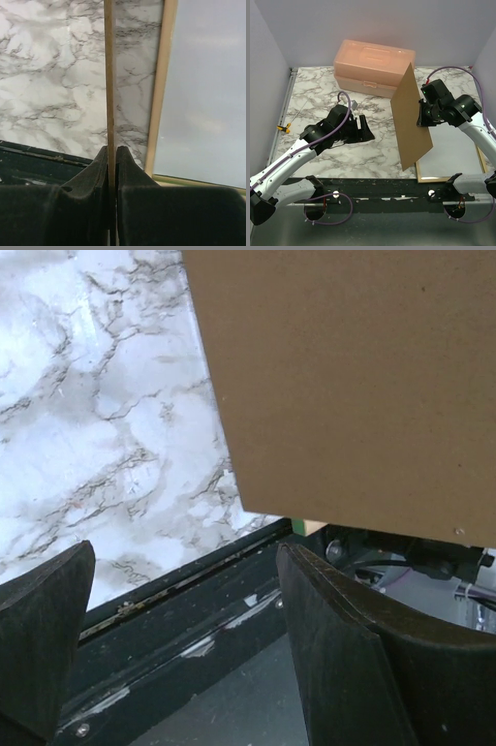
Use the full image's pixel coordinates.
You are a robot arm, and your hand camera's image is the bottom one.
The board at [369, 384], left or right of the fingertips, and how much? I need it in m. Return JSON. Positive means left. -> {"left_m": -0.108}
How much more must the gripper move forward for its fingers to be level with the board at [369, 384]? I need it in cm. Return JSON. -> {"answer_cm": 13.7}
